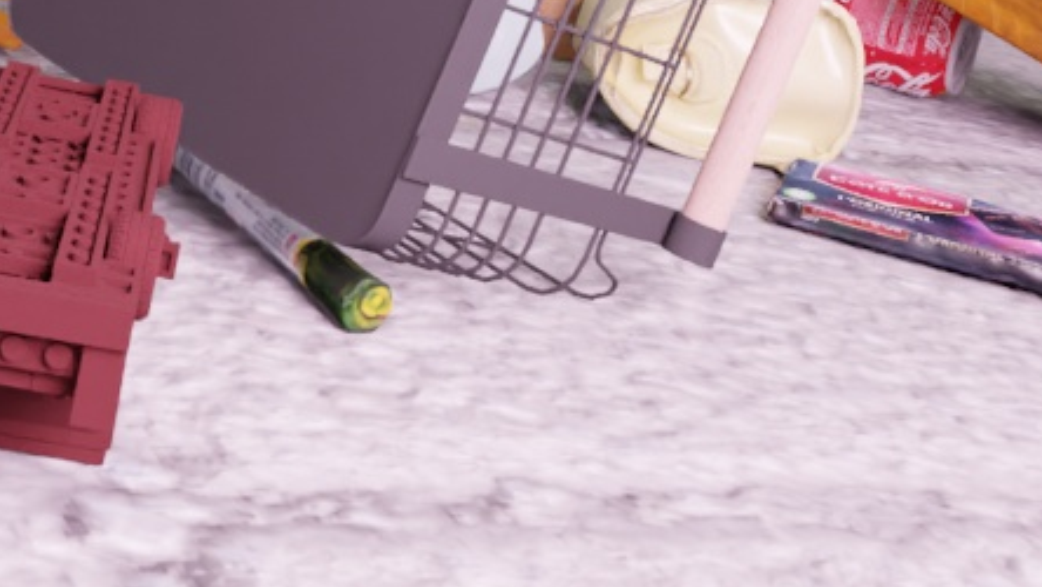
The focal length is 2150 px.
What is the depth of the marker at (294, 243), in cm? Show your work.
Edge pixels: (175, 163), (384, 320)
Physical size across the line of sight ≈ 8.1 cm
Size in pixels = √((384 − 175)² + (320 − 163)²) = 261 px
Distance from the camera = focal length × physical size / size in pixels = 2150 × 8.1 / 261 = 66.7 cm
